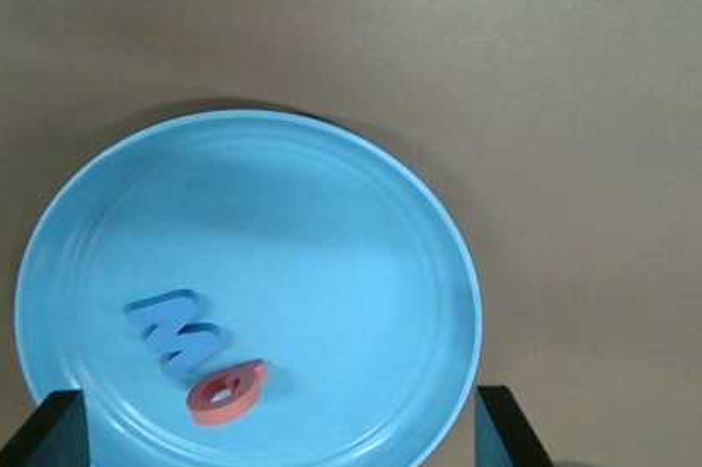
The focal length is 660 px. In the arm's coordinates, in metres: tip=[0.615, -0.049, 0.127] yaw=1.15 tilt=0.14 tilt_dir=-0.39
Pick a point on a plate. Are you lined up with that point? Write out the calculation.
Plate: pixel (339, 239)
Where the gripper would land: (295, 220)
Gap right in the image ≈ 0.018 m
Gap up in the image ≈ -0.009 m
Image right, in the arm's axes = (cos(yaw), sin(yaw)) = (cos(1.15), sin(1.15)) = (0.408, 0.913)
Image up, in the arm's axes = (-sin(yaw), cos(yaw)) = (-0.913, 0.408)
Move = gap right · image right + gap up · image up = 0.018 · (0.408, 0.913) + (-0.009) · (-0.913, 0.408) = (0.016, 0.013) m
New position = tip + move = (0.615, -0.049) + (0.016, 0.013) = (0.631, -0.036) m
Distance to move = √(0.016² + 0.013²) = 0.021 m
Lined up (within 0.02 m)? 0.021 ≥ 0.02, so no
